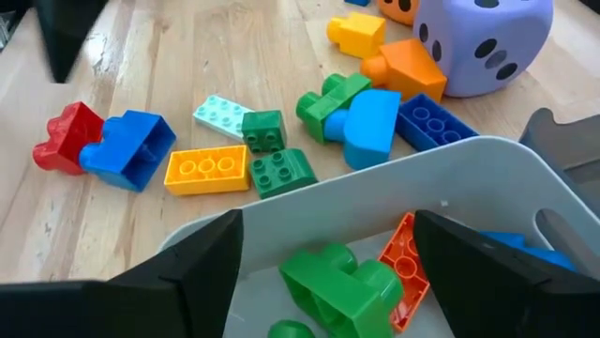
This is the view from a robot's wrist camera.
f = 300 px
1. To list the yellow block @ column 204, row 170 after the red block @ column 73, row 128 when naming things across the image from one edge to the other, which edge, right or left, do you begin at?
Left.
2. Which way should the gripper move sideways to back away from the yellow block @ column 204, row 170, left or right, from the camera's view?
Right.
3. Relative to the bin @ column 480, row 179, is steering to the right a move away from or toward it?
Toward.
